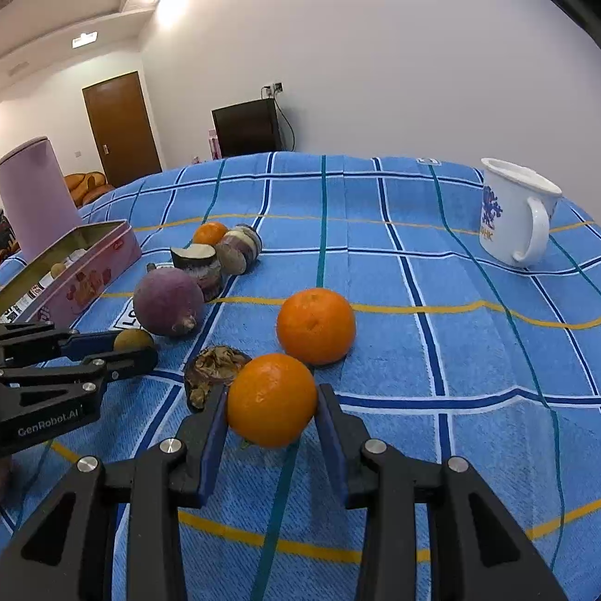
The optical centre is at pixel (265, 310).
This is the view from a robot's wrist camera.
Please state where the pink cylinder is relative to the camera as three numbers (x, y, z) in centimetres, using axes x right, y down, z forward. (-38.4, -18.0, 33.6)
